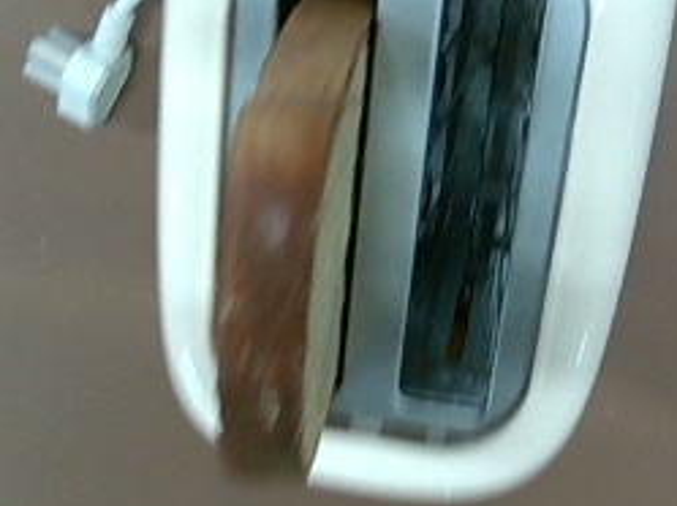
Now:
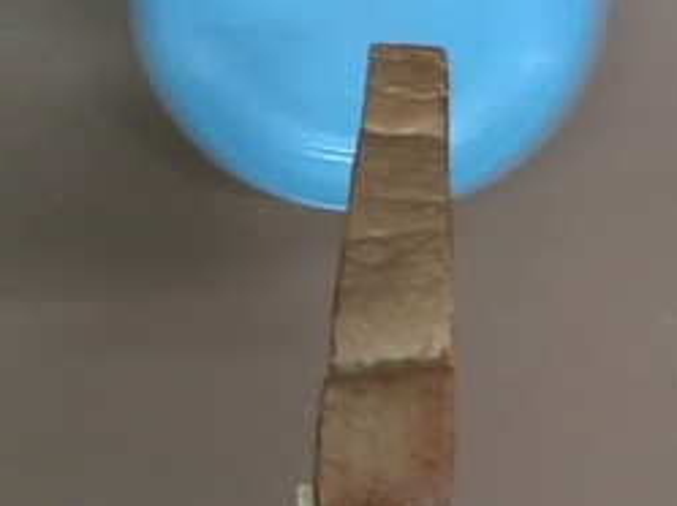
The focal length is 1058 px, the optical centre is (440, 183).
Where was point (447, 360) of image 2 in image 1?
moved
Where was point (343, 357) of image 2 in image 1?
moved
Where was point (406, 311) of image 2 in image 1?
moved
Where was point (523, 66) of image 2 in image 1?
out of view
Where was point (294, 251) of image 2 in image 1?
out of view
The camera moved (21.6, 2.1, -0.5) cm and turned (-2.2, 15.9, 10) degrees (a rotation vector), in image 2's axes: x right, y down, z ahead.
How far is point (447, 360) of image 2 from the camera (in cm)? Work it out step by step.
Same point in image 1: it moved, so can't triangulate
Depth by eye ≈ 15.8 cm
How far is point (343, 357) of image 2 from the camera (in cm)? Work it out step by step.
Same point in image 1: it moved, so can't triangulate
Depth by eye ≈ 15.1 cm
